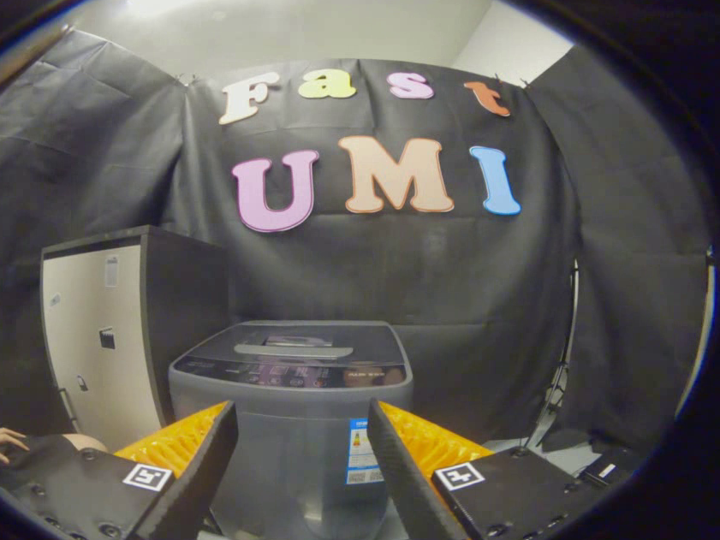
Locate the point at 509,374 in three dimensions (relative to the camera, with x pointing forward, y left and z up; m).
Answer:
(0.837, -0.555, -0.400)

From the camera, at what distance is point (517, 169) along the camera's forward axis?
87.7 centimetres

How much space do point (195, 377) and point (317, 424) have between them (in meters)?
0.190

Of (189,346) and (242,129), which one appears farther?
(242,129)

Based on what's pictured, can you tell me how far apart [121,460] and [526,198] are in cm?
114.7

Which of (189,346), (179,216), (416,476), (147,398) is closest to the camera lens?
(416,476)

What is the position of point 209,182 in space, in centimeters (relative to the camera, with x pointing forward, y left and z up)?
(82.9, 50.2, 36.4)

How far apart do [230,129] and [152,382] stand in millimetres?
985

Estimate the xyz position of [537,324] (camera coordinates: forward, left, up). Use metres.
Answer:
(0.854, -0.654, -0.201)

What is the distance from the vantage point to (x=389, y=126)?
32.98 inches

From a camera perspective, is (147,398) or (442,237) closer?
(147,398)

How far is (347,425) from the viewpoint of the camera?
307mm

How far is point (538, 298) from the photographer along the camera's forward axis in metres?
0.860

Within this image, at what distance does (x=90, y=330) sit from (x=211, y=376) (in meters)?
0.253

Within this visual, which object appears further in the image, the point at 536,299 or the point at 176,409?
the point at 536,299

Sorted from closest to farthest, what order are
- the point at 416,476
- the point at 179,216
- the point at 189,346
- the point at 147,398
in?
the point at 416,476 → the point at 147,398 → the point at 189,346 → the point at 179,216

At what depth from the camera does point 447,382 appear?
2.657 feet

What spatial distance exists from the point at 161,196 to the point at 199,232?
216 mm

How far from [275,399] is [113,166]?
919mm

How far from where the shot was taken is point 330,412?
307mm

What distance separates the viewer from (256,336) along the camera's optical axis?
1.703 feet

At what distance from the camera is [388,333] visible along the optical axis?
1.846 feet

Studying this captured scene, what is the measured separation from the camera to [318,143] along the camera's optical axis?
2.703 feet
